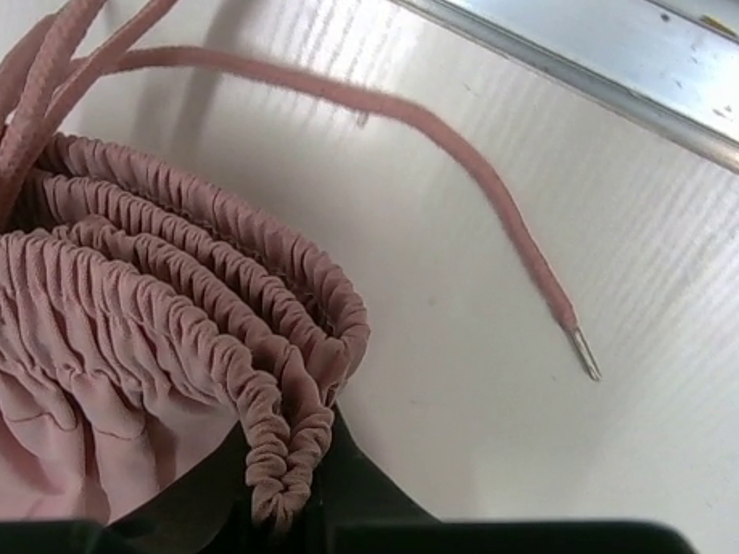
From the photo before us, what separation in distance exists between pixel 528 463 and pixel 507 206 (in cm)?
8.2

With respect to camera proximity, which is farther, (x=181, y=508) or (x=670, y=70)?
(x=670, y=70)

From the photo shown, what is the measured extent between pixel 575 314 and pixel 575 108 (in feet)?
0.183

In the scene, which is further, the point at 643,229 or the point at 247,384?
the point at 643,229

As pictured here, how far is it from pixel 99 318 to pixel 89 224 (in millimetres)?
22

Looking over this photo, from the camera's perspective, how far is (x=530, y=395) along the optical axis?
0.634 feet

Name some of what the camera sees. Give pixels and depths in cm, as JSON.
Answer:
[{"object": "gathered elastic waistband", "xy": [108, 276], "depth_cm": 11.8}]

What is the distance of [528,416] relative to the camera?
0.195 meters

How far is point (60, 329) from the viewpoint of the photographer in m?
0.127

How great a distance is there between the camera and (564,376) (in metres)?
0.190

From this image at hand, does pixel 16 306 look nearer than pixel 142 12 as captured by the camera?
Yes

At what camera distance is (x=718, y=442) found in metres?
0.188

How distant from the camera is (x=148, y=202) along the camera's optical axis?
14.1 cm

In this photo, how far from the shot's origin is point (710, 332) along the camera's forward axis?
7.03 inches

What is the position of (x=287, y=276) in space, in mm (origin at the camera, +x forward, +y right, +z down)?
(137, -18, 0)

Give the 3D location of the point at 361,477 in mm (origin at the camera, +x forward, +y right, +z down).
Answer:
(90, -1, 29)

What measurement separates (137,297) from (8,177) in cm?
4.5

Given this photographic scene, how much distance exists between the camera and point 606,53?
163mm
